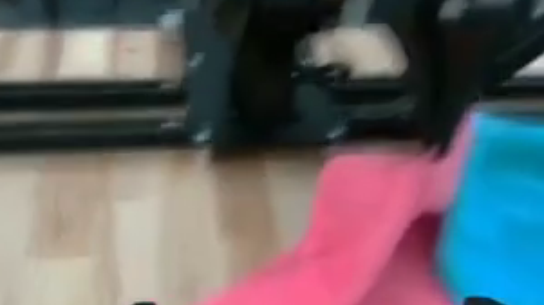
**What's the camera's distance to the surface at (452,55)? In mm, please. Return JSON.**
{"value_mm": 280}

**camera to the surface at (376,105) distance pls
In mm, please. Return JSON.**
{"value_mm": 519}

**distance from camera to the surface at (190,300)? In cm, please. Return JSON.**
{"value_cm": 37.0}

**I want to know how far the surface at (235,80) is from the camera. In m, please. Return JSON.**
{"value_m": 0.466}

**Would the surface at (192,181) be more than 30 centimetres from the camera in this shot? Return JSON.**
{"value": true}

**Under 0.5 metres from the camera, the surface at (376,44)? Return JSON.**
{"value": false}

